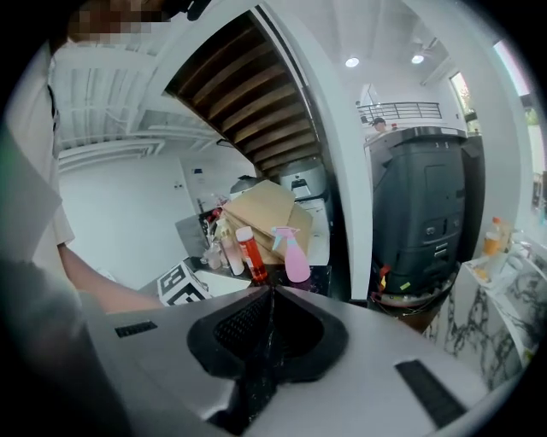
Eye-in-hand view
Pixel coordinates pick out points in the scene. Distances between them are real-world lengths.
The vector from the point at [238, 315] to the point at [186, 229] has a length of 128.1 cm.
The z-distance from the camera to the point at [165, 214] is 204.5 cm.
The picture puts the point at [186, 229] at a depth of 107.3 cm.
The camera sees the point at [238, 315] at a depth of 6.2 cm.
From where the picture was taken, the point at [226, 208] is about 48.2 cm away.
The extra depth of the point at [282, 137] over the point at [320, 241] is 101.3 cm.
